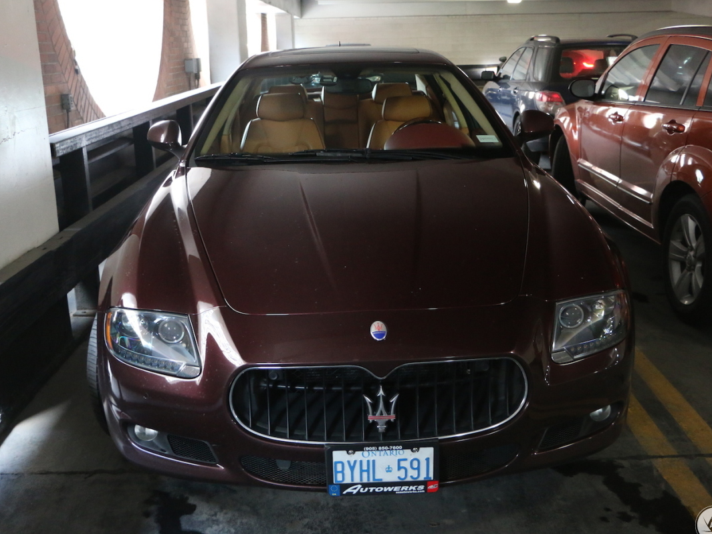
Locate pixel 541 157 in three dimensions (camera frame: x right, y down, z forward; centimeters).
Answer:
(221, -130, 868)

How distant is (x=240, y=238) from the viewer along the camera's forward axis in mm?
2388

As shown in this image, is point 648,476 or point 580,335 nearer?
point 580,335

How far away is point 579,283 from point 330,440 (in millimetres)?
871

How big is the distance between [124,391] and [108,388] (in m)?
0.08

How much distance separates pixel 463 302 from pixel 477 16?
2296 centimetres

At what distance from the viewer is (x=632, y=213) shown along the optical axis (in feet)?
14.9

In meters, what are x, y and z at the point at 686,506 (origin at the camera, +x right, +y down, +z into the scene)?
(1.09, 0.79, 2.40)

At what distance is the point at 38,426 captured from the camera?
3005mm

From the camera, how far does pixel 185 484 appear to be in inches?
103

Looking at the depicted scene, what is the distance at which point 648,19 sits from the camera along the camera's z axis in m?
24.2

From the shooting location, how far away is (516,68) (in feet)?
29.6

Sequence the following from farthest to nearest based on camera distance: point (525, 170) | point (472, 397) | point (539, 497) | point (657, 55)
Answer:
1. point (657, 55)
2. point (525, 170)
3. point (539, 497)
4. point (472, 397)

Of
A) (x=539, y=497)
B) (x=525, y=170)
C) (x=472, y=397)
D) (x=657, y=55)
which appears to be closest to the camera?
(x=472, y=397)

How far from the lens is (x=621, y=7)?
76.6 feet

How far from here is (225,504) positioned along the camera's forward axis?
2.49m

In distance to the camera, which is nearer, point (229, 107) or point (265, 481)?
point (265, 481)

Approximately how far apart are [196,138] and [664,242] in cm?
261

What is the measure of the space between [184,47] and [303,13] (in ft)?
36.0

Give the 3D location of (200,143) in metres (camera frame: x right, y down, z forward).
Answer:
(-0.69, -0.55, 3.24)

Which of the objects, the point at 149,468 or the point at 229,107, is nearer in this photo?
the point at 149,468

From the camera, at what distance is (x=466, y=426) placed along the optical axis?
2.03 m

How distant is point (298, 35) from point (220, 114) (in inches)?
836
